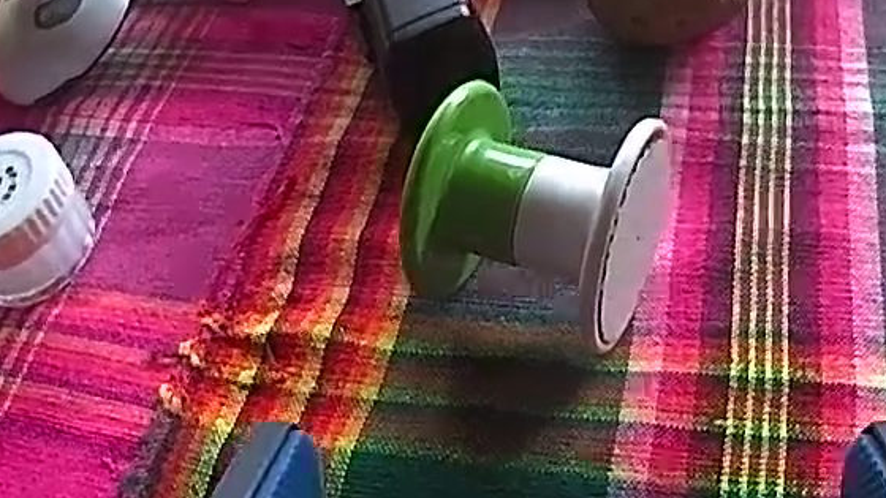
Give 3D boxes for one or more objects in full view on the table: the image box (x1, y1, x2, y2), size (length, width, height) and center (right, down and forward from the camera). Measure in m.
green and white spool: [402, 82, 674, 353]; [0.033, 0.027, 0.030]; [0.014, -0.001, 0.140] m

